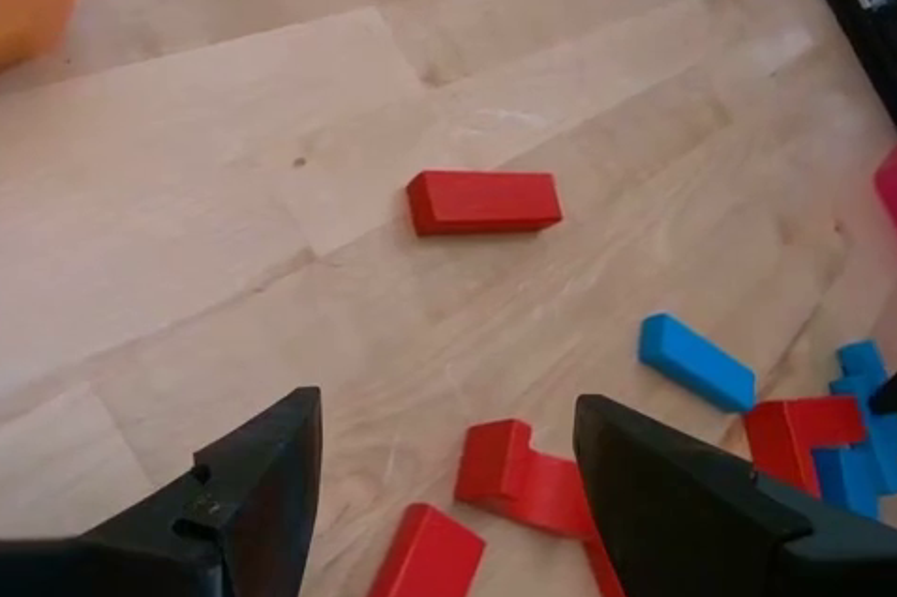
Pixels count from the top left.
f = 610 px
(1) To centre the blue block near column 678, row 352, which direction would be productive to pan, left or right?
Solution: right
(2) Sorting the image centre and the blue block near column 678, row 352 by x descending, which comes first, the centre or the object?
Solution: the object
